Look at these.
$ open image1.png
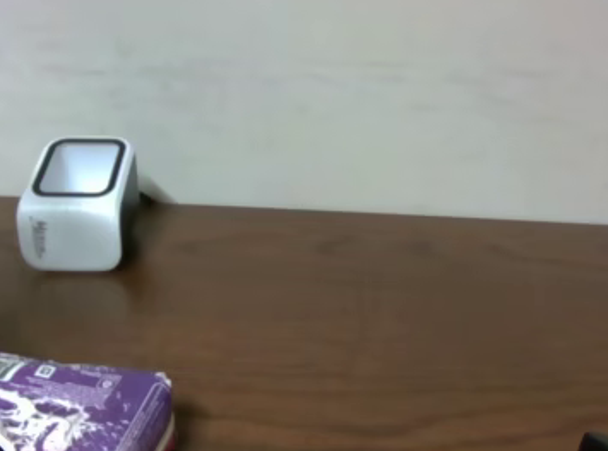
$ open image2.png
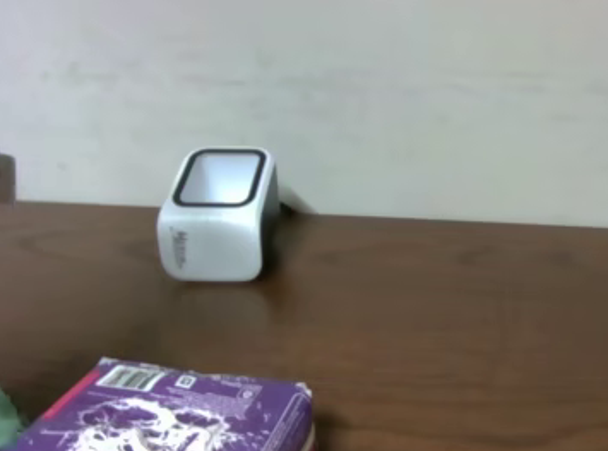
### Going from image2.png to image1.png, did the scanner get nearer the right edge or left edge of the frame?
left edge

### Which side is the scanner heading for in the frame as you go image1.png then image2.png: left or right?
right

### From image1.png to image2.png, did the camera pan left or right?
left

